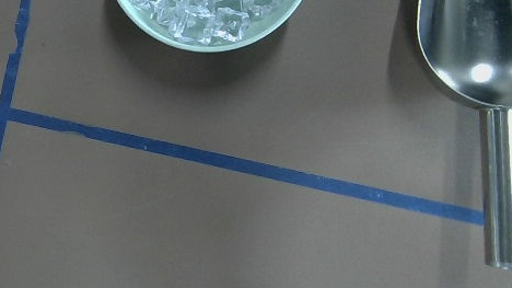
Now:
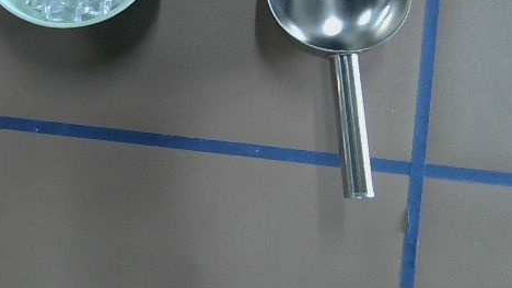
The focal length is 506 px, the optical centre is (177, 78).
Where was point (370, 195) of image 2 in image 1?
out of view
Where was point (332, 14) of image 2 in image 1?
[481, 58]
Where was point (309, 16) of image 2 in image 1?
[457, 59]
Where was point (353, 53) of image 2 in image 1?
[510, 108]
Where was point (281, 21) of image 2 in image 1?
[431, 63]
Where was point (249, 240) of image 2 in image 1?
out of view
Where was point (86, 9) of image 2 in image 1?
[219, 32]
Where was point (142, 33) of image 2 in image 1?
[265, 57]
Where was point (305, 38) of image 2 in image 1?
[455, 85]
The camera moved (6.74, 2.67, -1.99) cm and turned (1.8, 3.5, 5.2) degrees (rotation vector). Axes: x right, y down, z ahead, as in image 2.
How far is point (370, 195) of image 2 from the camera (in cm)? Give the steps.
In image 1: out of view, so can't triangulate
Estimated depth ≈ 32.0 cm
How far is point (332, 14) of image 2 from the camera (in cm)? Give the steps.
In image 1: (481, 58)
Lens distortion: small
Without the rotation = (481, 58) rotated by (-1.8, -3.5, -5.2) degrees = (438, 49)
Shift in x = 438 - 332 = 106 px
Pixels from centre = 438 - 177 = 261 px
Depth = (focal length * move right - pixels from centre * move ahead) / shift = (506 * 6.74 - 261 * (-1.99)) / 106 = (3410.44 - (-519.39)) / 106 = 3929.83 / 106 = 37.1 cm
